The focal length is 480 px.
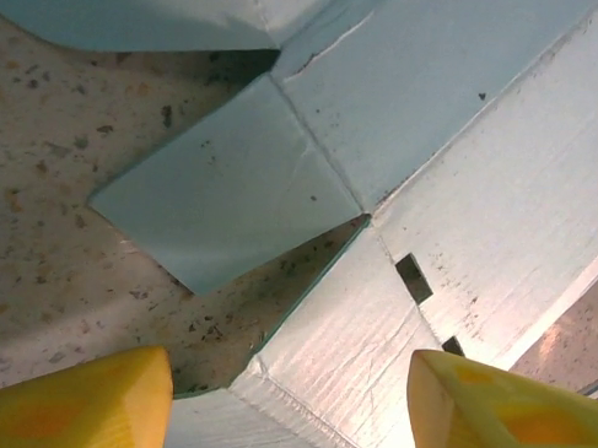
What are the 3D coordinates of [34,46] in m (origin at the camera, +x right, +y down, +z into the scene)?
(-0.045, -0.030, 0.078)

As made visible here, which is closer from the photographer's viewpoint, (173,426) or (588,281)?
(173,426)

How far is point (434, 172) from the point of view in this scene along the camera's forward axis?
0.348 ft

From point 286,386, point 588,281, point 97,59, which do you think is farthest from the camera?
point 588,281

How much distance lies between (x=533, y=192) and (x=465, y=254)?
27 millimetres

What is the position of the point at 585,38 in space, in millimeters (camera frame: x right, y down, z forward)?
(69, -45, 114)

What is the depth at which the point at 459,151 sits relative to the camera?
0.353ft

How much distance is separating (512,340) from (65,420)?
0.15 m

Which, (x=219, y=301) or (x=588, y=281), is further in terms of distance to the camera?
(x=588, y=281)

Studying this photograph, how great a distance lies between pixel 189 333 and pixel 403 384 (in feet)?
0.20

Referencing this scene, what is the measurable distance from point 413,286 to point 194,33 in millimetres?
78

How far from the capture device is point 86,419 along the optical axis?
65 mm

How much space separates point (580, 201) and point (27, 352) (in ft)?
0.51

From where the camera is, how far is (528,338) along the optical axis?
17.6 cm

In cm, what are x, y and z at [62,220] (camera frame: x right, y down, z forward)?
(-4.7, -0.1, 9.3)

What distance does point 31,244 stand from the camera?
92 millimetres

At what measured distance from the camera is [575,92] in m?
0.12

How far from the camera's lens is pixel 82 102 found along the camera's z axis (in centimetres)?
8.5

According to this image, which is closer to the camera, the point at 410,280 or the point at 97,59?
the point at 97,59

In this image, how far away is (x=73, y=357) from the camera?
10.7cm

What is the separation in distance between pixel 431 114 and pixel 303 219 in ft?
0.11

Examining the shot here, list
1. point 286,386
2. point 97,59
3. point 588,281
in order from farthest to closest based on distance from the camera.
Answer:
point 588,281
point 286,386
point 97,59

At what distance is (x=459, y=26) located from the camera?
0.10 meters
